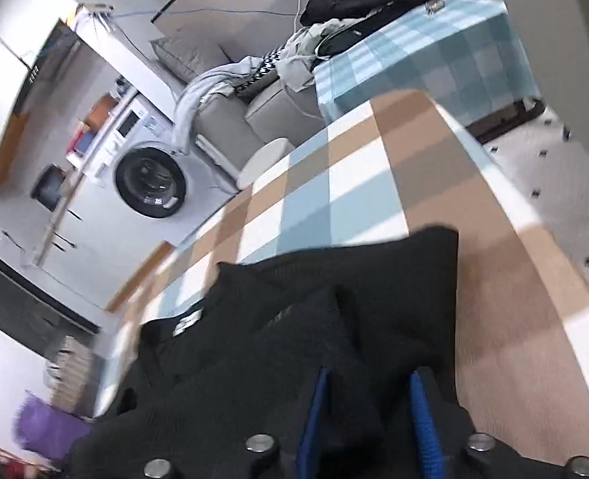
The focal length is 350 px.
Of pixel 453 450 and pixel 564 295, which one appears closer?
pixel 453 450

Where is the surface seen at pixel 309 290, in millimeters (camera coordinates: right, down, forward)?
(11, 37, 249)

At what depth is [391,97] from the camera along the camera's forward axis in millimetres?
413

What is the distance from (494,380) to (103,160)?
237.2cm

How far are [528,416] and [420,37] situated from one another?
1.02 metres

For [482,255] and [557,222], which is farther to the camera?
[557,222]

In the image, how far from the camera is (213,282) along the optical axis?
41.8 cm

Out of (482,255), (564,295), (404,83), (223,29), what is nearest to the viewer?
(564,295)

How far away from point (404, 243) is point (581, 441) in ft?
0.50

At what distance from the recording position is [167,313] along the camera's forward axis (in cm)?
47.9

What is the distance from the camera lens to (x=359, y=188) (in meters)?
0.32

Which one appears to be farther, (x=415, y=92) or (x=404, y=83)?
(x=404, y=83)

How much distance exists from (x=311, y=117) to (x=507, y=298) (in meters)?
1.54

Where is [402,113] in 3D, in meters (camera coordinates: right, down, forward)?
(0.116, -0.148, 0.364)

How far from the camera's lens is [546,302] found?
5.58 inches

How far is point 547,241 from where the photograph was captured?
161 millimetres

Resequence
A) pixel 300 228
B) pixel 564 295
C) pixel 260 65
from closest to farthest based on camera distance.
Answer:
pixel 564 295 → pixel 300 228 → pixel 260 65

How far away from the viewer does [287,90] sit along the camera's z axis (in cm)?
149.5

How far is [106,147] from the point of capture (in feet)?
6.29

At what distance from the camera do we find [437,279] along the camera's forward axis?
0.18m

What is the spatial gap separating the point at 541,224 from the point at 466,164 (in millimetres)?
92

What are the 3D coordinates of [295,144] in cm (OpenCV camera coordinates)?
(-0.8, -47.2, 166.3)

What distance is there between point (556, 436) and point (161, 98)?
6.978ft
